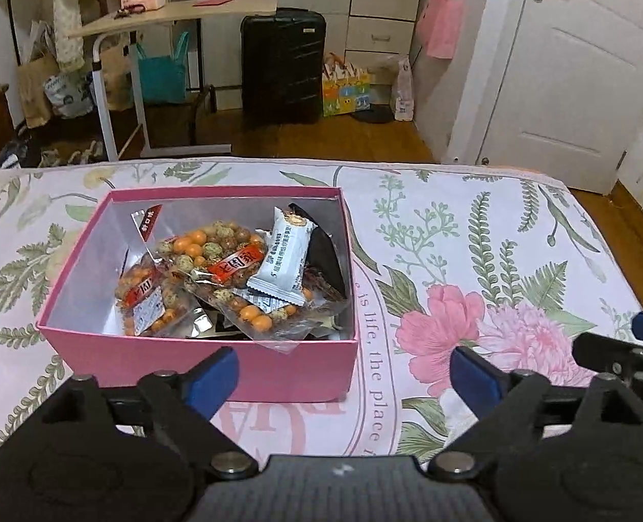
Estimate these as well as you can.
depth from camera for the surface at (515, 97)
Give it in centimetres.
126.4 cm
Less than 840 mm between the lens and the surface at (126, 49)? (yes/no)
no
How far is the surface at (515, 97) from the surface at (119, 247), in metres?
1.454 m
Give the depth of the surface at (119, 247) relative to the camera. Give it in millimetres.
439 mm
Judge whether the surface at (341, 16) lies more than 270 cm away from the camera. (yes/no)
no
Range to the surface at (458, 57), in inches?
49.9 in
